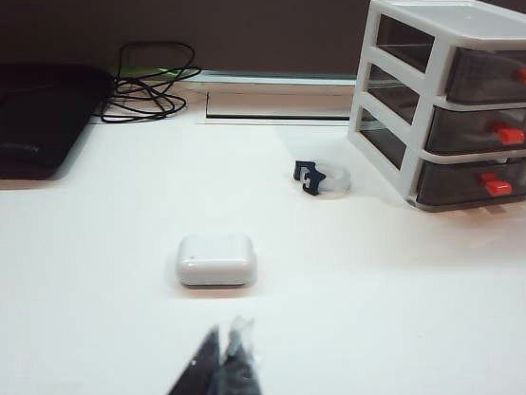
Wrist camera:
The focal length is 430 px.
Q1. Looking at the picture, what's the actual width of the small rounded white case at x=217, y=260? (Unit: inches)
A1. 1.5

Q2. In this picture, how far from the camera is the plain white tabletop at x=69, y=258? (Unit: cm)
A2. 32.5

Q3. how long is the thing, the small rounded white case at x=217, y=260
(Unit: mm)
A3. 56

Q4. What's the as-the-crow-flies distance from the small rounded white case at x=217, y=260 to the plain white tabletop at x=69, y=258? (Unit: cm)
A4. 11.6

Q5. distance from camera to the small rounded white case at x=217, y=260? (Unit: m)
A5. 0.303

